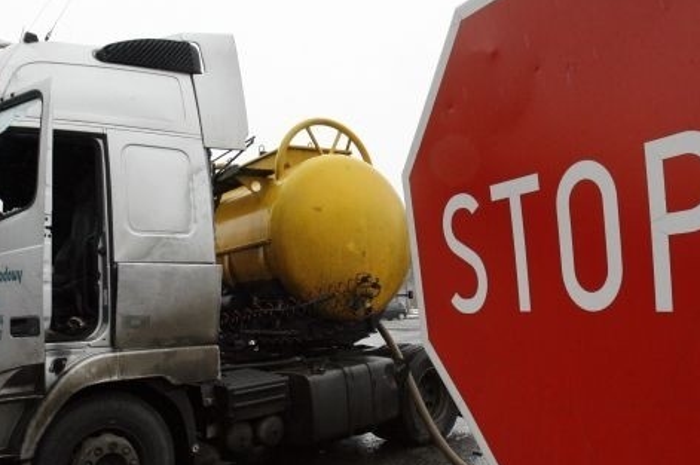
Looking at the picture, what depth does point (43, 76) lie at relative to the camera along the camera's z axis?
15.4ft

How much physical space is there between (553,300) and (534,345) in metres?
0.09

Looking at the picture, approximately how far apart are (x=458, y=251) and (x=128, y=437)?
13.3 feet

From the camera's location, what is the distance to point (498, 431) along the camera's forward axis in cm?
115

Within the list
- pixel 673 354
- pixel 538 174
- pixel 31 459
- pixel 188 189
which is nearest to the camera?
pixel 673 354

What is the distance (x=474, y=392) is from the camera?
1195 mm

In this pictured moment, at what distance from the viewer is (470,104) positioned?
1192mm

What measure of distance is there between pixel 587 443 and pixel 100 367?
13.1 ft

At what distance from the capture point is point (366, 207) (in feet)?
21.5

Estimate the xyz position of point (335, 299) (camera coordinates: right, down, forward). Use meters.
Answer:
(-0.15, 0.66, 6.41)

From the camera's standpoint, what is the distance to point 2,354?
3.99 meters

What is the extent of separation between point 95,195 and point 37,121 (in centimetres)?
70

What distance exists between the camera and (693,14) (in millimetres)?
861

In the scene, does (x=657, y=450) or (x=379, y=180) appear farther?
(x=379, y=180)

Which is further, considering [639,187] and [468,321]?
[468,321]

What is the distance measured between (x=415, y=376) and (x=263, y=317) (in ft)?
5.86

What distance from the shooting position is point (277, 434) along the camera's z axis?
557 centimetres

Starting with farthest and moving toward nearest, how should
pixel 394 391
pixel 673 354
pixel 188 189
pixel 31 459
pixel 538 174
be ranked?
pixel 394 391
pixel 188 189
pixel 31 459
pixel 538 174
pixel 673 354

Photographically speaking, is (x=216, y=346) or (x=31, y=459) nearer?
(x=31, y=459)

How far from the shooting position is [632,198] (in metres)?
0.90

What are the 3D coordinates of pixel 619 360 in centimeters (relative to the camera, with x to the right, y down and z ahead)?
(38, 18, 94)

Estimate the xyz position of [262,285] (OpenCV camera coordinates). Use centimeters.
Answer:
(-91, 56, 667)

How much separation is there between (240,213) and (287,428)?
2.43 m
